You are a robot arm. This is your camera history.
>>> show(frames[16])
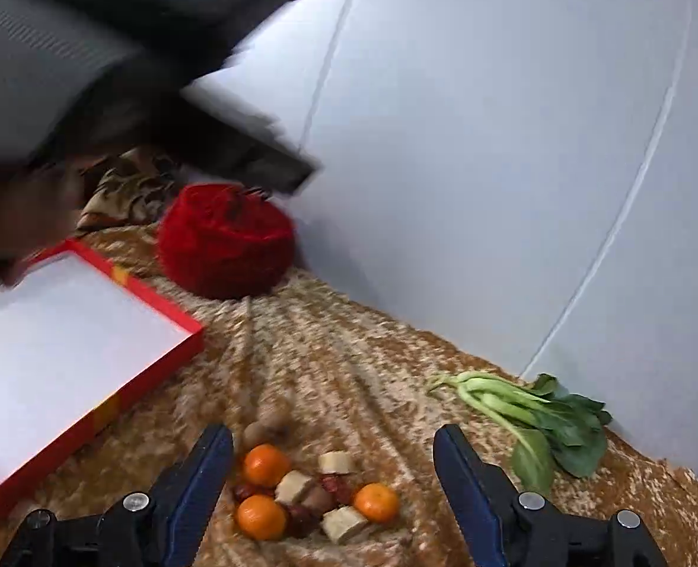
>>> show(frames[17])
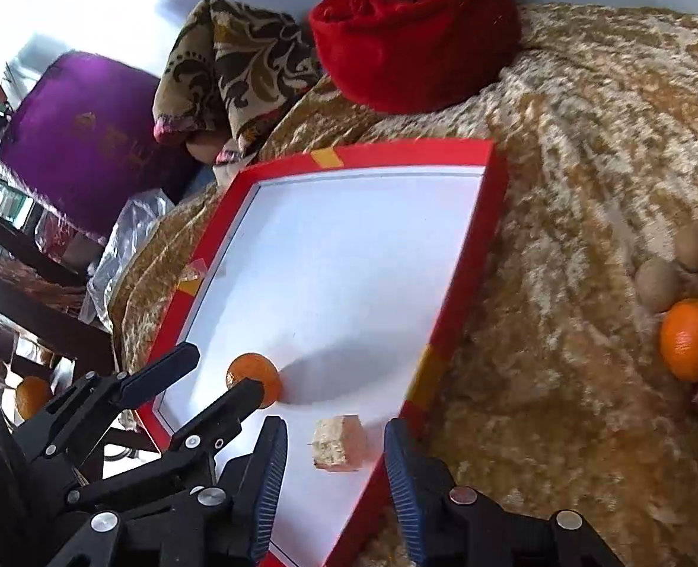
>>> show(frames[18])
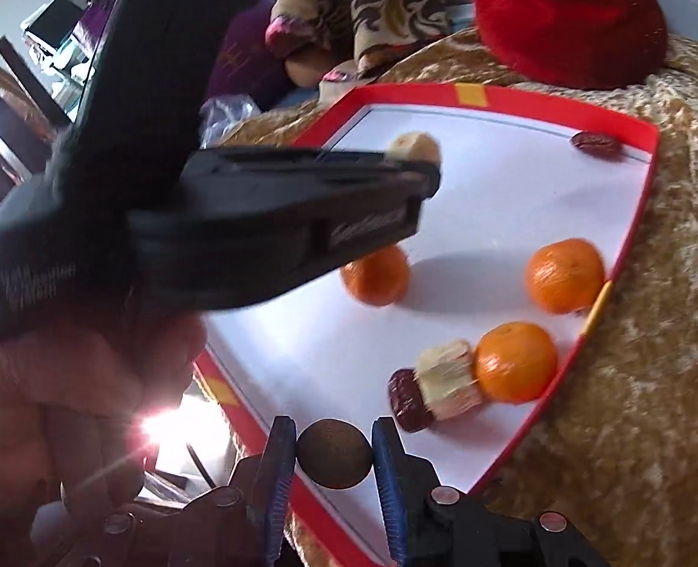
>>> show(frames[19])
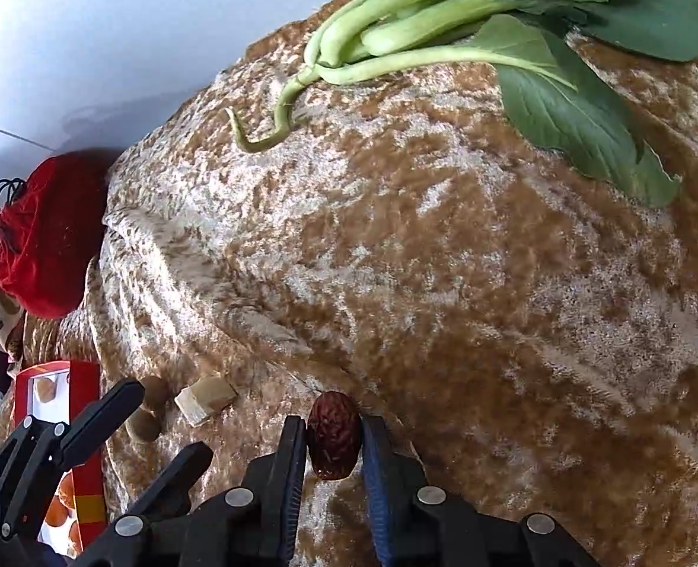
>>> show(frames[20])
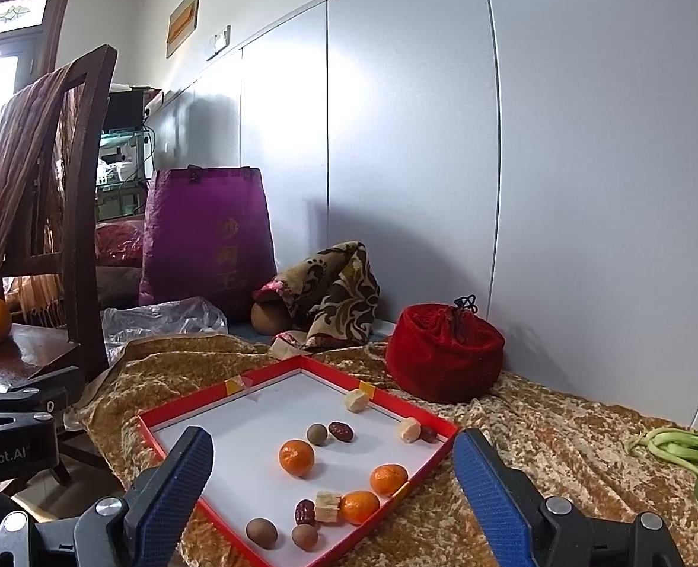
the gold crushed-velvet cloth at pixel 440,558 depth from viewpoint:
22.8 cm
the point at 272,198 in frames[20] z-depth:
93.9 cm
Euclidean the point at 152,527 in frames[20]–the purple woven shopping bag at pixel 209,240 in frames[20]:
61.1 cm
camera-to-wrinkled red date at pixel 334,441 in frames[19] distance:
10.6 cm
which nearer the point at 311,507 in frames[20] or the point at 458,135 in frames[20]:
the point at 311,507 in frames[20]
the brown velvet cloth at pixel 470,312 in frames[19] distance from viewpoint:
11.3 cm
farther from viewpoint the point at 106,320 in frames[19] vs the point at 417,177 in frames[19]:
the point at 106,320 in frames[19]
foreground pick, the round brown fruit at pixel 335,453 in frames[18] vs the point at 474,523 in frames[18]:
the point at 474,523 in frames[18]
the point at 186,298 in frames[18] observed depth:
6.3 cm
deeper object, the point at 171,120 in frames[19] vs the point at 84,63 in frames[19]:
the point at 171,120 in frames[19]
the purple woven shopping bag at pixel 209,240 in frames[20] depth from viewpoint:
62.1 cm
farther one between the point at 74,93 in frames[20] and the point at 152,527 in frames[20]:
the point at 74,93 in frames[20]
